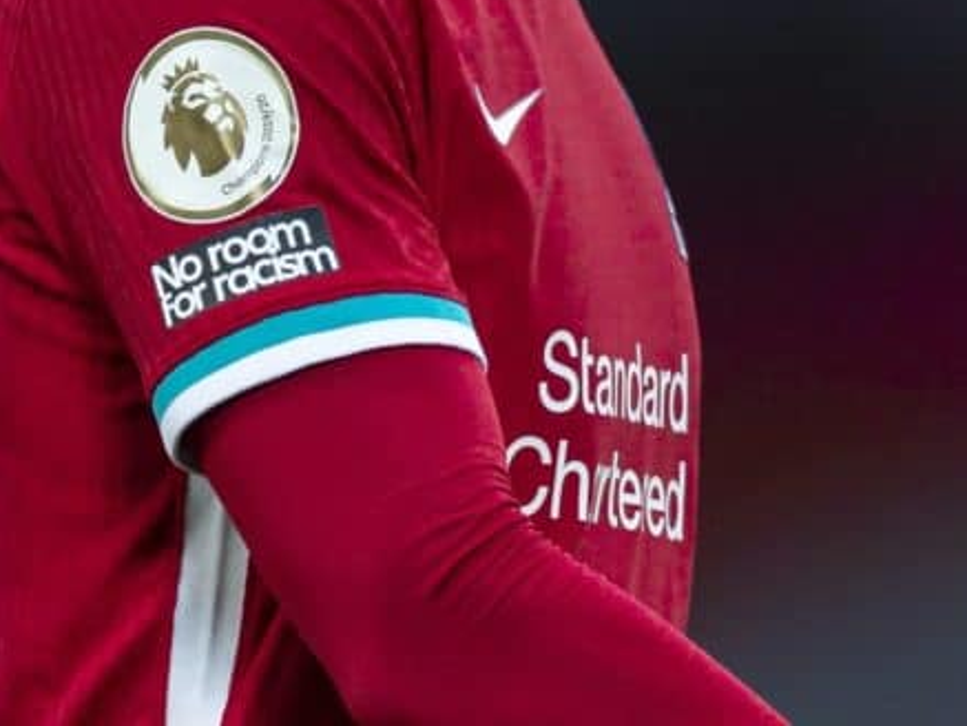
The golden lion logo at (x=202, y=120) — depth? 158.9 cm
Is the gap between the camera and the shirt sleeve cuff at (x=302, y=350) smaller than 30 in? no
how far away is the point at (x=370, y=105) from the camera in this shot 161.1 cm
